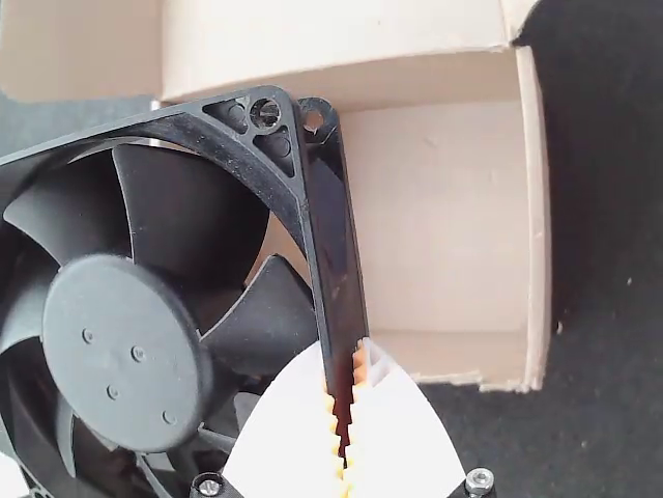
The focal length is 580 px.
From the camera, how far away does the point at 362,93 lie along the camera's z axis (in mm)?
261

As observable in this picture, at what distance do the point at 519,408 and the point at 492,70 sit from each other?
174 millimetres

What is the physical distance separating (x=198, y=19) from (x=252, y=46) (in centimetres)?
3.6

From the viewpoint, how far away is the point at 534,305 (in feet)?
0.634

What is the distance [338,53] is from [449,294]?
0.140 m

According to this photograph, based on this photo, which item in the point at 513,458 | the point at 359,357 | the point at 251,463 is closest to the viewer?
the point at 251,463

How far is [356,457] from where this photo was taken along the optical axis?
4.35 inches

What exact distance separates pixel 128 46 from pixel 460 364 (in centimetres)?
20.7

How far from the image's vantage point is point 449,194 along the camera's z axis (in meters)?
0.290

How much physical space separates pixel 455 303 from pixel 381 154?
0.088m

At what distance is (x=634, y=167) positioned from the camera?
25.2 cm

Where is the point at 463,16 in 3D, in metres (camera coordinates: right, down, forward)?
(0.046, -0.091, 0.190)

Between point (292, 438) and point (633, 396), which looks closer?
point (292, 438)

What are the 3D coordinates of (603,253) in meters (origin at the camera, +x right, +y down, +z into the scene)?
(0.134, -0.004, 0.262)

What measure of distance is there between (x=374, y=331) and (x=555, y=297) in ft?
0.328

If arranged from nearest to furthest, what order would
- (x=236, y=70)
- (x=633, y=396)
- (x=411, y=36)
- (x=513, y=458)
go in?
(x=411, y=36) → (x=236, y=70) → (x=633, y=396) → (x=513, y=458)

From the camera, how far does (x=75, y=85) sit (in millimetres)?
217

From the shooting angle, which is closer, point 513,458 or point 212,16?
point 212,16

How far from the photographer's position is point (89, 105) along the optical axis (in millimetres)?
395

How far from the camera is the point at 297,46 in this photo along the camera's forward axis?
0.218m

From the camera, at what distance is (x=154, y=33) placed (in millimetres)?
244

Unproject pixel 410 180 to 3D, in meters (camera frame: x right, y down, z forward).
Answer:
(0.038, -0.043, 0.297)

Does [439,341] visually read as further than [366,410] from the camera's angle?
Yes
